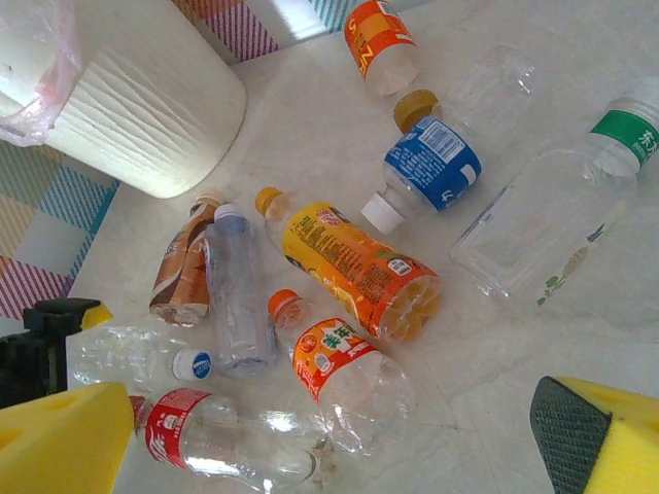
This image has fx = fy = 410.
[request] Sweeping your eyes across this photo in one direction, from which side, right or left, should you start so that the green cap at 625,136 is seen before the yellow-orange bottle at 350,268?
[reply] right
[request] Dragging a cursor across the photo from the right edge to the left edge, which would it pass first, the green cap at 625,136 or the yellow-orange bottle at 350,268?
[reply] the green cap
